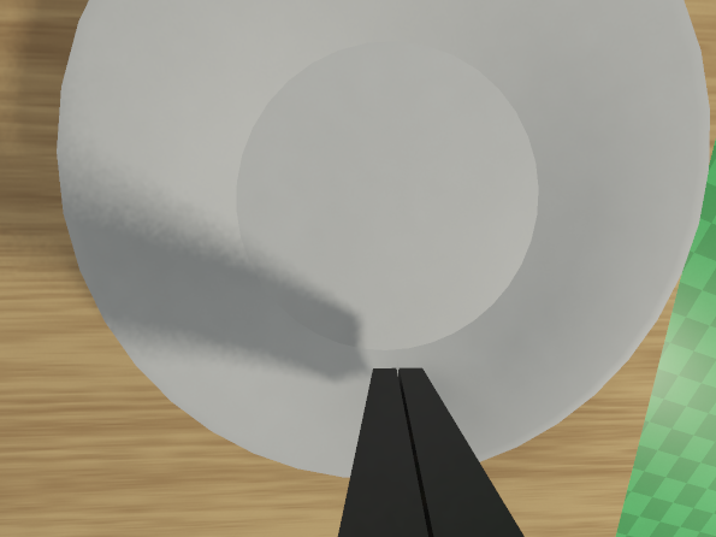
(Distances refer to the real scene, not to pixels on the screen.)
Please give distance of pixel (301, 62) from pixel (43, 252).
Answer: about 9.4 centimetres
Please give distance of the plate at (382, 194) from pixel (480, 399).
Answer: about 7.0 centimetres
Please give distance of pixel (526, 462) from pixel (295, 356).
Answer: about 9.9 centimetres
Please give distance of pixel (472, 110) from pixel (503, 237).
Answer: about 3.8 centimetres
